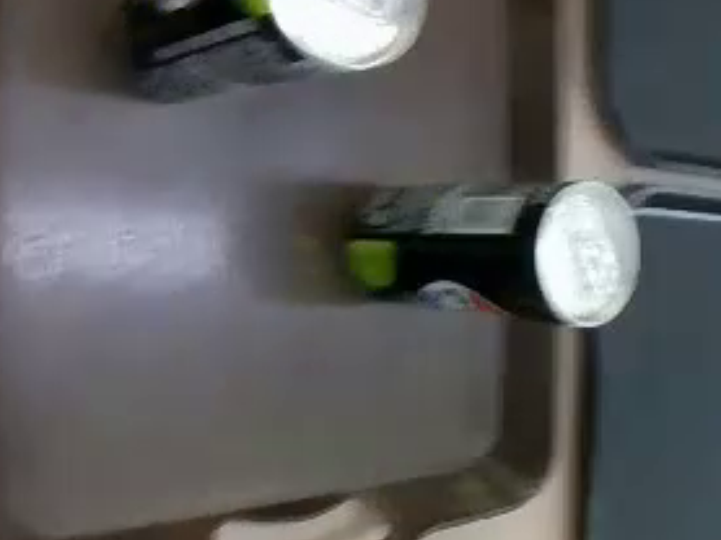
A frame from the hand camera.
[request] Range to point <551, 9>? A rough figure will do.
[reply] Approximately 45 cm.
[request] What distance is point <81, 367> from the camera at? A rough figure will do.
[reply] Maybe 33 cm.
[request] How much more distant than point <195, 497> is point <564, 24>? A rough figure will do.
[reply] Approximately 12 cm.
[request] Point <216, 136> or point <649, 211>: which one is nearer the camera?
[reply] It's point <216, 136>.
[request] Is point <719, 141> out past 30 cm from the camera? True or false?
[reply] true
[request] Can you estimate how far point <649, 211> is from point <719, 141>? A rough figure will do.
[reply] My estimate is 10 cm.
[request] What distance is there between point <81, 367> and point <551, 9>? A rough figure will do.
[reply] My estimate is 28 cm.
